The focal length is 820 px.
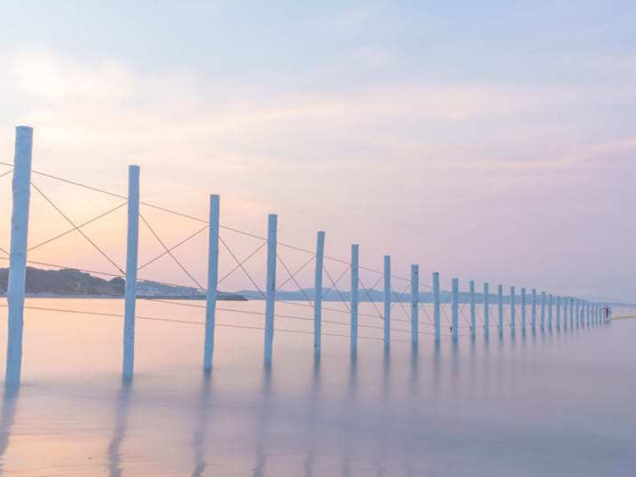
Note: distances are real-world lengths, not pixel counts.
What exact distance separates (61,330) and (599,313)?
49.9 m

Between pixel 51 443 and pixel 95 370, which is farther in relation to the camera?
pixel 95 370

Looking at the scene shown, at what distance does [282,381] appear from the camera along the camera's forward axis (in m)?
14.2

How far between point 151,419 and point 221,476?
303 cm

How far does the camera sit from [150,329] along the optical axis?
3289 centimetres

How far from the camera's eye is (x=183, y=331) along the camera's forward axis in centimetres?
3168

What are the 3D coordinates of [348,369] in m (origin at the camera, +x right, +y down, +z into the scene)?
(0.64, 2.73, 16.99)

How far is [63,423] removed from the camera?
8.60 metres

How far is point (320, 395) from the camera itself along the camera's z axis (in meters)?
12.5

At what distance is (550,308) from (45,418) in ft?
136

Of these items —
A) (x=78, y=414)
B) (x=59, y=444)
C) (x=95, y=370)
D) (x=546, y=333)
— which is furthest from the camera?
(x=546, y=333)

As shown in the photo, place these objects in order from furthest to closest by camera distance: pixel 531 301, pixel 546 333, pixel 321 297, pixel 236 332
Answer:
1. pixel 531 301
2. pixel 546 333
3. pixel 236 332
4. pixel 321 297

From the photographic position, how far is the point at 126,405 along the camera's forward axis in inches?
407

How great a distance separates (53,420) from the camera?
876 centimetres

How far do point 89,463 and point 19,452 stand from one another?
2.35 ft

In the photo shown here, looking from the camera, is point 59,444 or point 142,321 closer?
point 59,444

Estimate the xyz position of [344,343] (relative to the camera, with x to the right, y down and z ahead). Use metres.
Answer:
(0.85, 3.39, 26.33)

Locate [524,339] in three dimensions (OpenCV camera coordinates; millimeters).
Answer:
(8171, 4008, 32273)

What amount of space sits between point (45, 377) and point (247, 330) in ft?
68.8

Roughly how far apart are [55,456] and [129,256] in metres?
6.64

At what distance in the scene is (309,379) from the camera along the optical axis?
1485 centimetres

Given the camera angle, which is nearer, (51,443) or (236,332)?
(51,443)

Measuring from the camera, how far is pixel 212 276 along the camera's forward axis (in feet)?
49.5
